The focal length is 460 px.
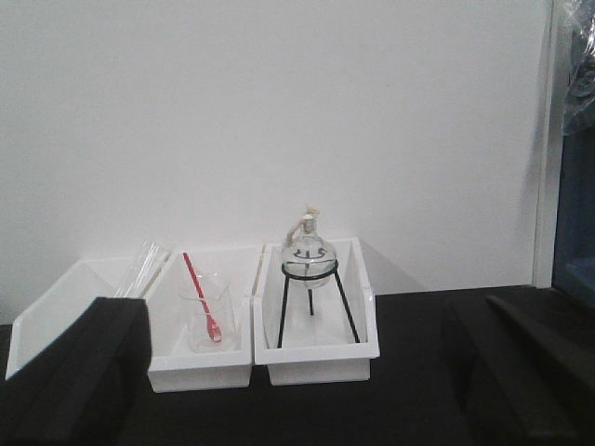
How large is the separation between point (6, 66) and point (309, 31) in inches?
17.83

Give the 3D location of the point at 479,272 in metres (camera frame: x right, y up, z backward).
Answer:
(0.307, -0.110, -0.776)

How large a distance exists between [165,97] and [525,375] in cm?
68.8

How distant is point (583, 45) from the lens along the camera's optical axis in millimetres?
640

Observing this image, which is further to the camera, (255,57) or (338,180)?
(338,180)

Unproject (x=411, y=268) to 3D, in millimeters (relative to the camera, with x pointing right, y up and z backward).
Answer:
(194, -103, -777)

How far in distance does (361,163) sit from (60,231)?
0.510 m

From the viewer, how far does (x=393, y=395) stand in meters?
0.568

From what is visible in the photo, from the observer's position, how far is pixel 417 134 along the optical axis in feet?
2.314

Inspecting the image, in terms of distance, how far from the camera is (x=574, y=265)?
71.8cm

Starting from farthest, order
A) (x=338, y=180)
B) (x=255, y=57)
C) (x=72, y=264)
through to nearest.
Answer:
(x=72, y=264), (x=338, y=180), (x=255, y=57)

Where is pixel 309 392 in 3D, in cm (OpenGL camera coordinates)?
(1.6, -23.6, -58.7)

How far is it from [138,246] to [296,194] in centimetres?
28.4

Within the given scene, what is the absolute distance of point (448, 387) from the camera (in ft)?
1.868

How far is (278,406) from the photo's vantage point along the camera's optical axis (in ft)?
1.872

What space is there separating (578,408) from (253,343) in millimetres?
544

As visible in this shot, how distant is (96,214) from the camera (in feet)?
2.495

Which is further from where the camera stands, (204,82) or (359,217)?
(359,217)

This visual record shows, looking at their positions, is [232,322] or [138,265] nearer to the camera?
[232,322]

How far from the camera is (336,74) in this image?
2.231 feet

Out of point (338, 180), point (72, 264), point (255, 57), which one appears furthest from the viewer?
point (72, 264)

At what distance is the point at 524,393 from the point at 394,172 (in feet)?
2.174

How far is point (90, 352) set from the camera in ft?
0.293
